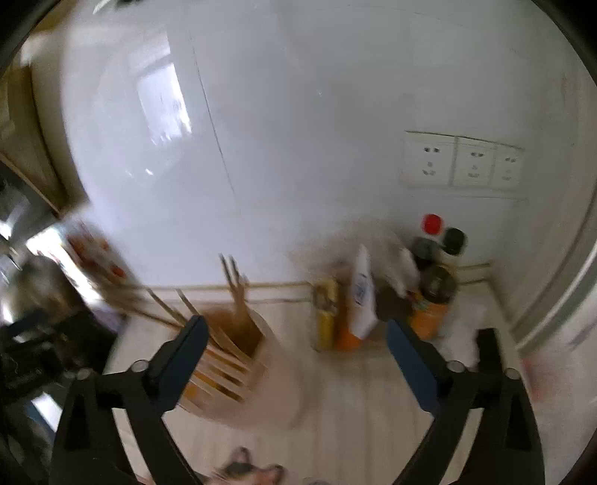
How far back from the lens is the point at (241, 168)? Measure in metres. Round it. -> 0.31
camera to the point at (296, 287) longer than camera to the point at (202, 125)? -> Yes
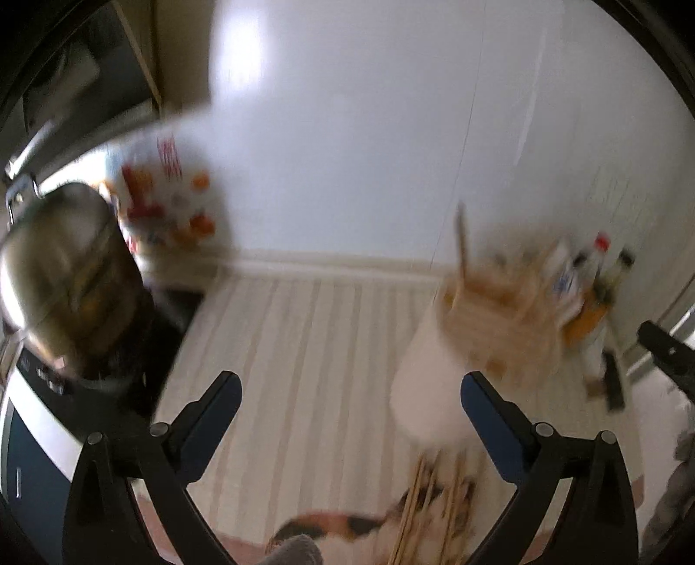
How far back from the lens is the point at (302, 162)? Measure in metres. Round it. -> 0.35
camera to the point at (240, 460) longer than camera to the point at (287, 519)? -> Yes
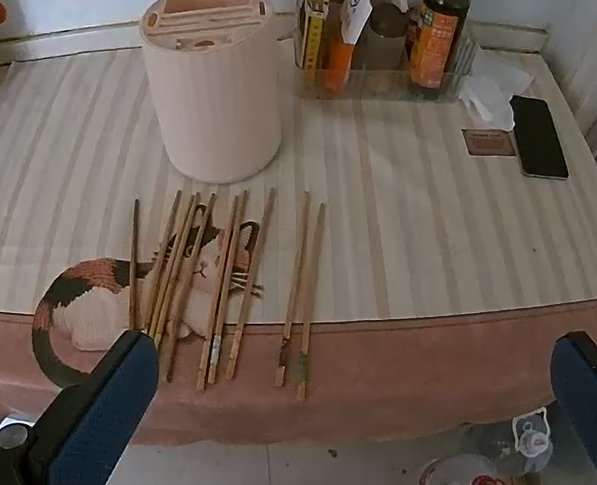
How far back from the lens is the point at (304, 362)? Measure in metres. Round it. -> 0.48
camera to the point at (284, 174) longer than camera to the point at (596, 418)? -> Yes
